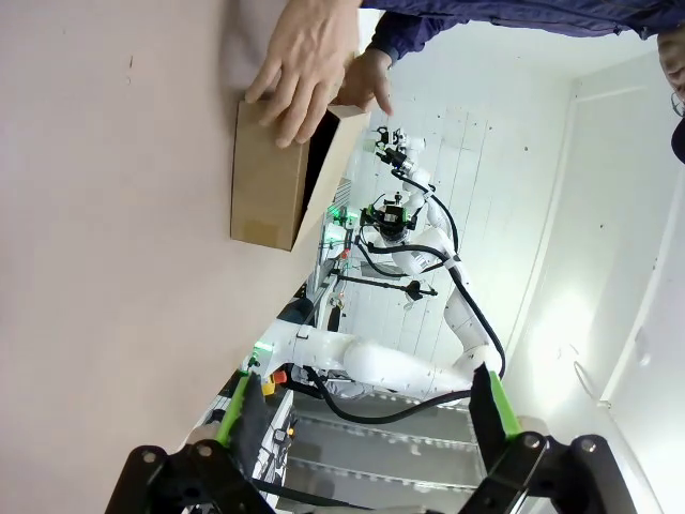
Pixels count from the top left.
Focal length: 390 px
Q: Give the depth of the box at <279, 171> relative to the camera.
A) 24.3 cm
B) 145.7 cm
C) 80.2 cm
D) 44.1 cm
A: D) 44.1 cm
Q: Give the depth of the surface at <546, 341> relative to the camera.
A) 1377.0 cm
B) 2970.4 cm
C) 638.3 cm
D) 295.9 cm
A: D) 295.9 cm
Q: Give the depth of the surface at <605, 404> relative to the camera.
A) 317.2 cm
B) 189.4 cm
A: B) 189.4 cm
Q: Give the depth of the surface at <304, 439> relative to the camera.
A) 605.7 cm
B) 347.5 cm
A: B) 347.5 cm
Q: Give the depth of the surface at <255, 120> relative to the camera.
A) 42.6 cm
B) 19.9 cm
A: A) 42.6 cm
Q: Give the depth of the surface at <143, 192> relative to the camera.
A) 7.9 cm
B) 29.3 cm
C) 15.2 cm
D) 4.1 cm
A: B) 29.3 cm
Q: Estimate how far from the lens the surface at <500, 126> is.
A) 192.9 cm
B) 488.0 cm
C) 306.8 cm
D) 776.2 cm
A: C) 306.8 cm
